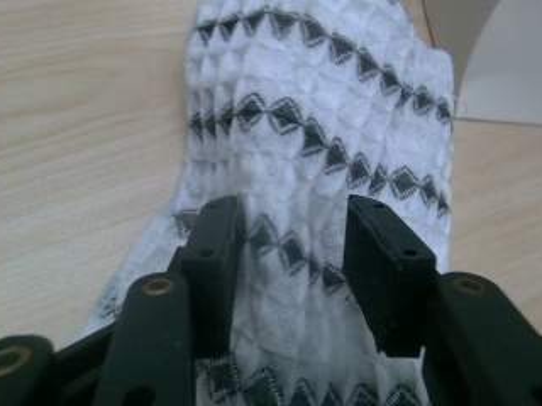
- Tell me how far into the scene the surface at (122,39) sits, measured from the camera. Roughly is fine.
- Its depth is about 15 cm.
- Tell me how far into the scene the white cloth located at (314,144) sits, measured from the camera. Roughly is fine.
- Its depth is about 11 cm.
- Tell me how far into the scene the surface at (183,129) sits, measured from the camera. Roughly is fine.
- Its depth is about 14 cm.
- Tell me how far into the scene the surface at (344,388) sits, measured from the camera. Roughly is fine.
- Its depth is about 9 cm.
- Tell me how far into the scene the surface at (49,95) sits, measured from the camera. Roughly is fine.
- Its depth is about 14 cm.
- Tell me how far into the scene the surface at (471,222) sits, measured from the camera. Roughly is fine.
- Its depth is about 15 cm.
